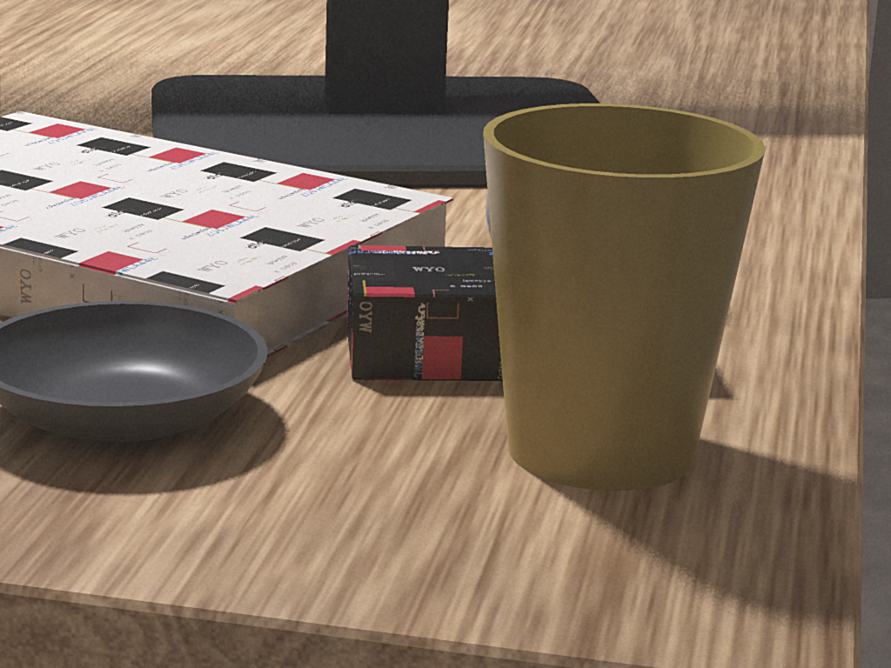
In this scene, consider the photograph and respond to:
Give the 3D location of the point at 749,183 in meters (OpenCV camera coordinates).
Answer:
(0.087, -0.043, 0.595)

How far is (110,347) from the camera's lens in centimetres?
68.6

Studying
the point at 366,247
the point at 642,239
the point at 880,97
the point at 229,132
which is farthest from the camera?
the point at 880,97

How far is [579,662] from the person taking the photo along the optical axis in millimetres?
523

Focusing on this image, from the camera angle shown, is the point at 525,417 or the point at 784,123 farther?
the point at 784,123

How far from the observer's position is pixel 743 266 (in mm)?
825

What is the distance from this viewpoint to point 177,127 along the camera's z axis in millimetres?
950

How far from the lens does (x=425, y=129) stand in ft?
3.166

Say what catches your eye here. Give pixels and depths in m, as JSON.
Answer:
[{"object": "bowl", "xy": [125, 368], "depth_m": 0.682}]

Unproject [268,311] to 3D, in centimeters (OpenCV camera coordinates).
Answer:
(-6.0, -0.8, 70.9)

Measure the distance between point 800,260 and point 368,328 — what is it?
225 mm

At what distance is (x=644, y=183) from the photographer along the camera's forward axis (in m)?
0.574

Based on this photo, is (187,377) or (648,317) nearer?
(648,317)

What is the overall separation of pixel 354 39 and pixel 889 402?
6.424 feet

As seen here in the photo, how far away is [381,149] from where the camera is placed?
0.929 meters

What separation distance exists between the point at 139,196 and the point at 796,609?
1.119ft

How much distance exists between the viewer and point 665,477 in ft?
2.046

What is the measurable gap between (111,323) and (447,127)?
31.6 centimetres
